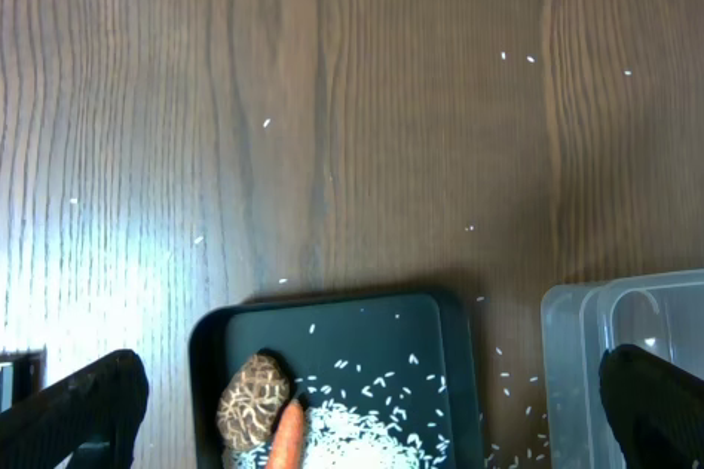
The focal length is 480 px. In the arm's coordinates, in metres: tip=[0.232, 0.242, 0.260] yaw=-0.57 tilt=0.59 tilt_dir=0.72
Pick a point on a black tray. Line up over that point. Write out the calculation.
Black tray: at (379, 328)
Spot straight below the gripper: (306, 286)
Error right in the image ≈ 0.055 m
Error up in the image ≈ -0.031 m
Image right, in the arm's axes = (cos(yaw), sin(yaw)) = (cos(-0.57), sin(-0.57)) = (0.842, -0.540)
Image up, in the arm's axes = (-sin(yaw), cos(yaw)) = (0.540, 0.842)
Move = error right * image right + error up * image up = 0.055 * (0.842, -0.540) + (-0.031) * (0.540, 0.842) = (0.030, -0.056) m
Goal = tip + move = (0.232, 0.242) + (0.030, -0.056) = (0.262, 0.186) m
Length of the move = sqrt(0.030^2 + (-0.056)^2) = 0.064 m
Lined up already (within 0.02 m)? 0.064 >= 0.02, so no
